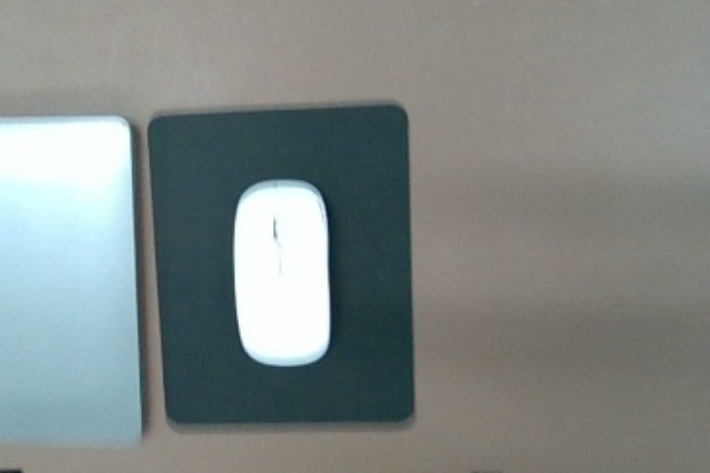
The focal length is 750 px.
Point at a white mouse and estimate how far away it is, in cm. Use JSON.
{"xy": [280, 249], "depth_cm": 45.6}
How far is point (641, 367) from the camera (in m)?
0.47
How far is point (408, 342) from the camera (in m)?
0.48
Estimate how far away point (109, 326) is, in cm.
48.1
